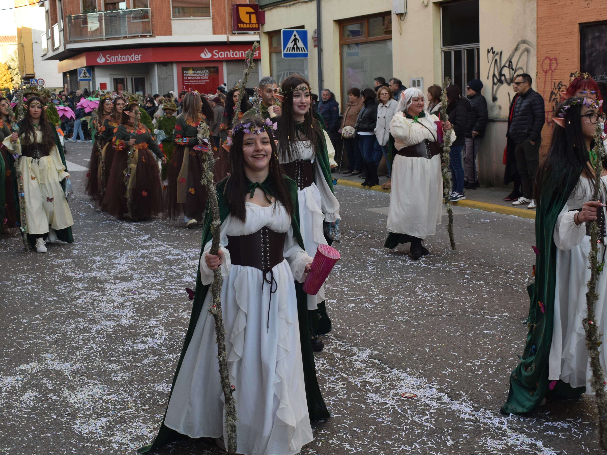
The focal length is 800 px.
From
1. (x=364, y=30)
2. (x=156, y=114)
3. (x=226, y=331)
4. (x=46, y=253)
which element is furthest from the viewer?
(x=364, y=30)

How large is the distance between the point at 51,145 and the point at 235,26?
1204cm

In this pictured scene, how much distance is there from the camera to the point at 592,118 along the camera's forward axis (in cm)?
416

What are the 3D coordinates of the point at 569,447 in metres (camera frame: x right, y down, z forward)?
(1.36, 1.13, 4.09)

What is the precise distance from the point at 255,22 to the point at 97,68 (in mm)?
21516

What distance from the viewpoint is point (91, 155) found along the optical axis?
47.5 ft

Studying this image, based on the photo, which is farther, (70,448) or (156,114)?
(156,114)

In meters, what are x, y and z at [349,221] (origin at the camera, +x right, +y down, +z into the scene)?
(0.67, -0.09, 11.60)

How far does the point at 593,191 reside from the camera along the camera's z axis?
4128 millimetres

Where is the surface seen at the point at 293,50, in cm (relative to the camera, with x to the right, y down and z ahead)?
(-20, -363, 1631)

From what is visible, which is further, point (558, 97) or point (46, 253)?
point (558, 97)

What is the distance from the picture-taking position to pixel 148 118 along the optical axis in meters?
13.5

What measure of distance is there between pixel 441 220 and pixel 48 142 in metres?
5.23

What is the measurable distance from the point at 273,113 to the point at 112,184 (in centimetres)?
705

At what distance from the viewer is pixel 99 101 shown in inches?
550

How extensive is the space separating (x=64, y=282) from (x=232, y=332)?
16.2ft

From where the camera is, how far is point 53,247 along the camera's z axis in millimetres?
10327

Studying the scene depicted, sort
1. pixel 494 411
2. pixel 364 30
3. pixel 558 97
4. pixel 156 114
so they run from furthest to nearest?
1. pixel 364 30
2. pixel 156 114
3. pixel 558 97
4. pixel 494 411

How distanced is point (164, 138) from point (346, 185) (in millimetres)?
4146

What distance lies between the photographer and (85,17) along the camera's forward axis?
4069 centimetres

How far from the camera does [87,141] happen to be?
1263 inches

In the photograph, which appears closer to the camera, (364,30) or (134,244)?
(134,244)

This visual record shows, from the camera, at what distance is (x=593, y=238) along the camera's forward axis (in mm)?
3778
